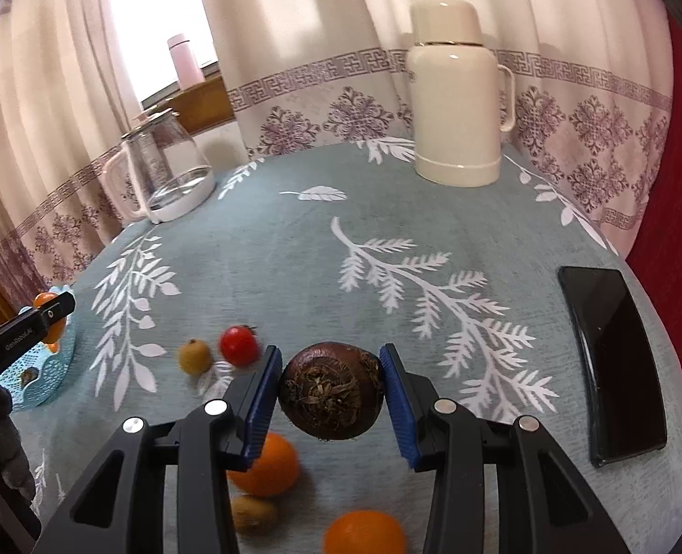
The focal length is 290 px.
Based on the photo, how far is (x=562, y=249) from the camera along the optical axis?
214mm

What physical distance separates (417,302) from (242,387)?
15.5 centimetres

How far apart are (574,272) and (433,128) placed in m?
0.232

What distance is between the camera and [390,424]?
14.9 centimetres

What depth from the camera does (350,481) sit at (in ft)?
0.418

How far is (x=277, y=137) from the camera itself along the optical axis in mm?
550

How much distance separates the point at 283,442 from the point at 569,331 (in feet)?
0.673

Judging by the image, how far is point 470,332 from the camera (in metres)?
0.182

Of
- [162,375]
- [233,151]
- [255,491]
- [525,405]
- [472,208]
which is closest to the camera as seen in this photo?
[255,491]

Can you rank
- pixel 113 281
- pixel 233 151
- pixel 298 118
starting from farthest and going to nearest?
pixel 233 151
pixel 298 118
pixel 113 281

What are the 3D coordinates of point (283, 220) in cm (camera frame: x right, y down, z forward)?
(-6.8, -6.7, 33.6)

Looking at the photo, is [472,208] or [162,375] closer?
[162,375]

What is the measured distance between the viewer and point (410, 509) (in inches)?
4.30

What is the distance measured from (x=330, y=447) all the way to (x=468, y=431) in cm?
10.7

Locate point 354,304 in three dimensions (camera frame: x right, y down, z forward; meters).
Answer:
(0.010, 0.021, 0.223)

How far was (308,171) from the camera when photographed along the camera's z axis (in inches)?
17.27

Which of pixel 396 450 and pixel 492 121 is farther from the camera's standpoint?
pixel 492 121

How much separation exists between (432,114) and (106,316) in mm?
482

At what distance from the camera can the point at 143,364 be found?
0.213m

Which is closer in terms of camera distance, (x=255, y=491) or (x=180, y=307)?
(x=255, y=491)

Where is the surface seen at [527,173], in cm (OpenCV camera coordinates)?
(26.5, -14.6, 32.7)

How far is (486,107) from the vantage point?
26.7 cm

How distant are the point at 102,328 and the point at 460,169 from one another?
490 millimetres
